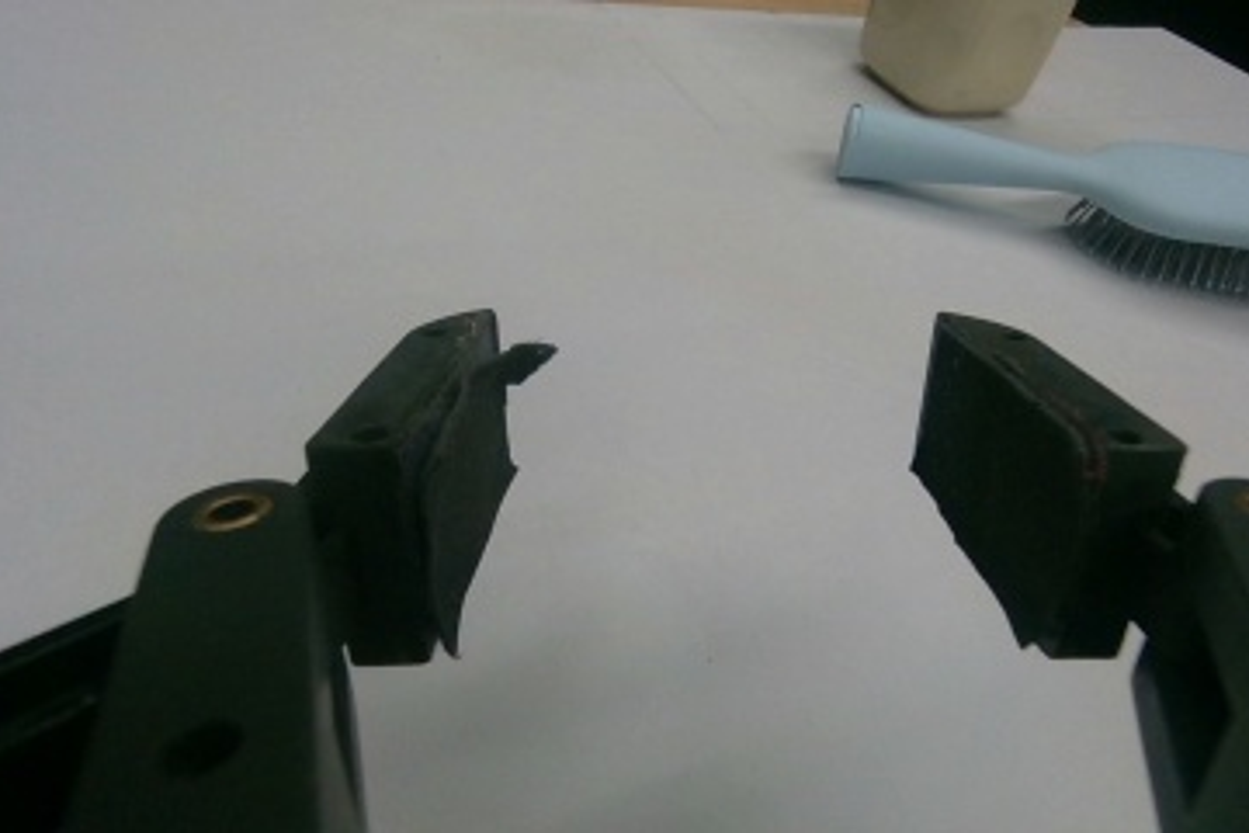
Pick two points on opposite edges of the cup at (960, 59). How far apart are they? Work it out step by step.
Physical size: about 9.6 cm
Edges: (862, 59), (1046, 59)
Size in pixels = 1046 - 862 = 184 px
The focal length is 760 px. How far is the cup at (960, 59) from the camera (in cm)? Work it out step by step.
Depth = focal length * physical size / size in pixels = 760 * 9.6 / 184 = 39.7 cm
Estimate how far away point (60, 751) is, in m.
0.064
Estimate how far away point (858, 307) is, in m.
0.265
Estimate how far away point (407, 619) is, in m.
0.081
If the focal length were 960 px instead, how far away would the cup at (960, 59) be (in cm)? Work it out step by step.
Depth = focal length * physical size / size in pixels = 960 * 9.6 / 184 = 50.1 cm
